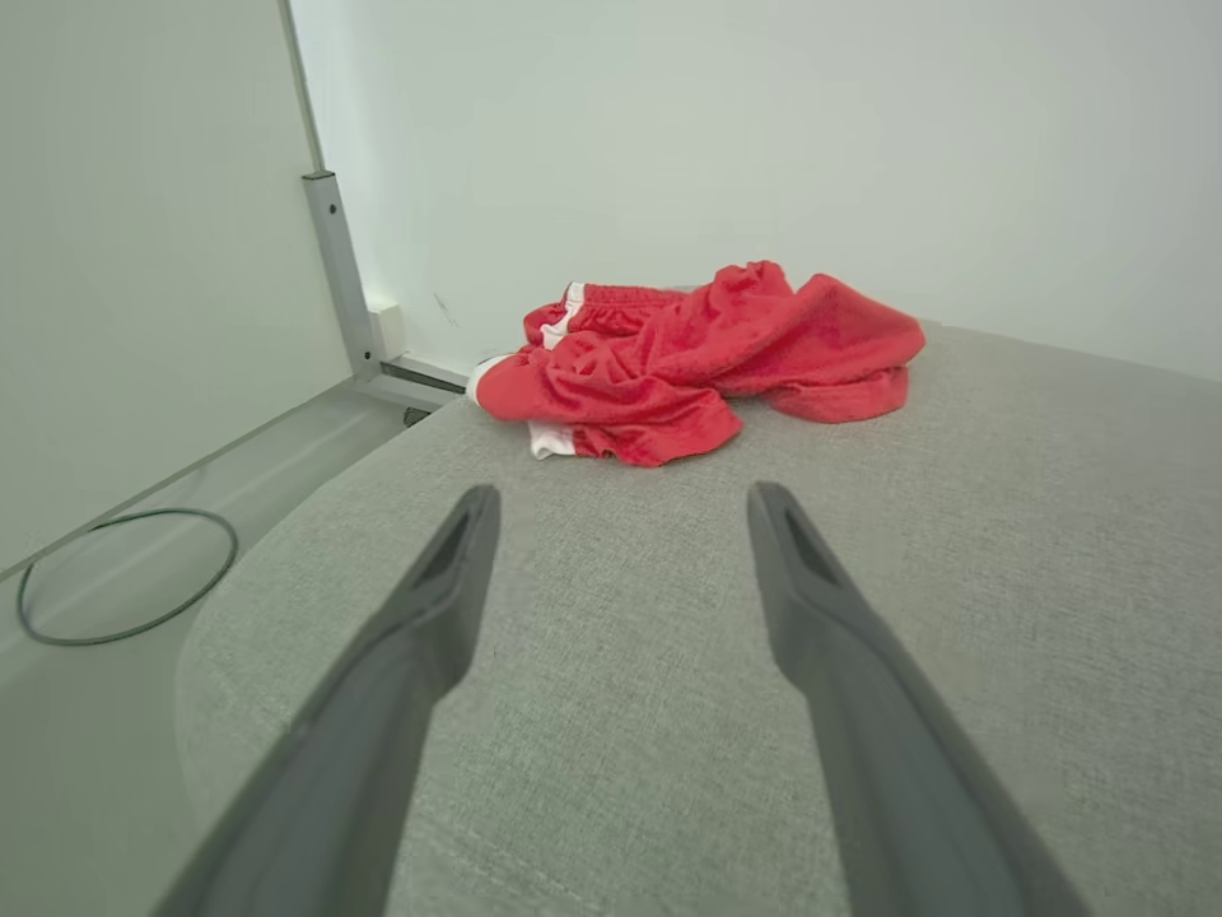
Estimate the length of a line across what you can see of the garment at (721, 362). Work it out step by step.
Actual size ≈ 27.7 cm
Opposite edges: (465, 391), (924, 340)
Apparent size = √((924 − 465)² + (391 − 340)²) = 462 px
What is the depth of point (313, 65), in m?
0.82
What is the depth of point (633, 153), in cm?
70.0
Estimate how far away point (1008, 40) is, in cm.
50.5
